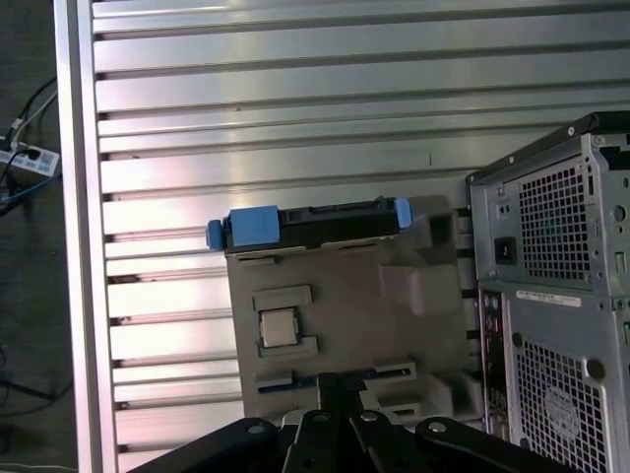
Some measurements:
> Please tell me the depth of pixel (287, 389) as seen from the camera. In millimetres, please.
342
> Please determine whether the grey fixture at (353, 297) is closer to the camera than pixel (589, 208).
nope
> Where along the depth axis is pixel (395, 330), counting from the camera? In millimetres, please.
370
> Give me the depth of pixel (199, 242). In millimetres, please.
377
